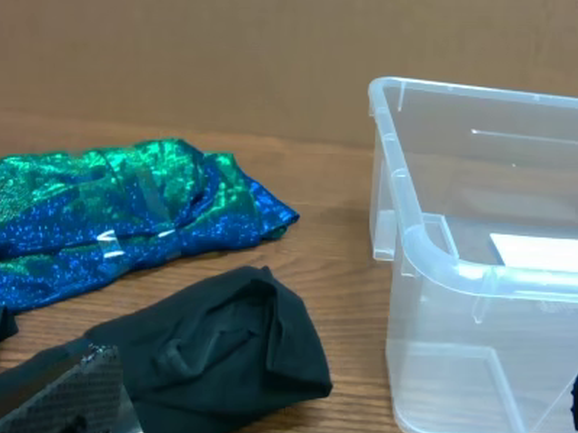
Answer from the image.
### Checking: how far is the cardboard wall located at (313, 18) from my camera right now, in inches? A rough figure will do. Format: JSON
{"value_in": 21}

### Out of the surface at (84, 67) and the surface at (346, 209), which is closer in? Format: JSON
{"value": "surface at (346, 209)"}

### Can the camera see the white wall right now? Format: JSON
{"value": false}

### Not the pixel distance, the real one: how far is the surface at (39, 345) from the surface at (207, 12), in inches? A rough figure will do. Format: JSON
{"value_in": 16}

